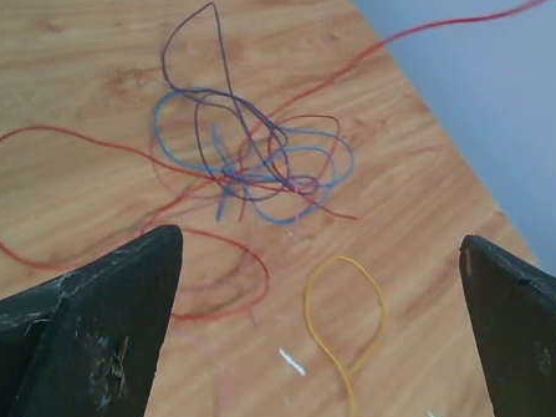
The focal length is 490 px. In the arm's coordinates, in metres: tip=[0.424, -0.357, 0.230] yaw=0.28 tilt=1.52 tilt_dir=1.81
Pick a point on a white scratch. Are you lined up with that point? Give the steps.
White scratch: pixel (297, 369)
Spot straight below the gripper: (143, 384)
Gap right in the picture: about 0.110 m
Gap up in the picture: about 0.028 m
Picture right, in the arm's axes = (cos(yaw), sin(yaw)) = (cos(0.28), sin(0.28)) = (0.961, 0.276)
Picture up, in the arm's axes = (-sin(yaw), cos(yaw)) = (-0.276, 0.961)
Move = gap right * picture right + gap up * picture up = 0.110 * (0.961, 0.276) + 0.028 * (-0.276, 0.961) = (0.098, 0.057) m
New position = tip + move = (0.424, -0.357) + (0.098, 0.057) = (0.522, -0.300) m
Distance to move = sqrt(0.098^2 + 0.057^2) = 0.113 m
Lined up (within 0.02 m)? 0.113 >= 0.02, so no
